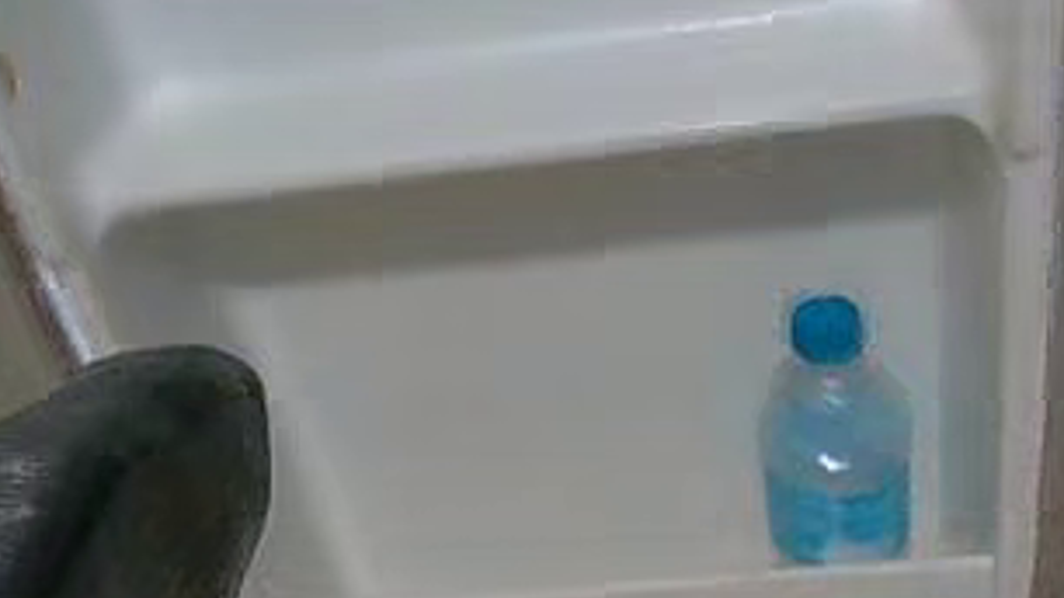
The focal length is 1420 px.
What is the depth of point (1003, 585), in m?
0.58
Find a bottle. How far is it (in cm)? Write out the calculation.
Pixel: (832, 436)
Edge pixels: (759, 429), (912, 429)
Size in pixels = 912 - 759 = 153 px
Actual size ~ 6.1 cm
Depth = focal length * actual size / size in pixels = 1420 * 6.1 / 153 = 56.6 cm
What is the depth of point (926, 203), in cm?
52.4
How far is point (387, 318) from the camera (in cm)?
57.5
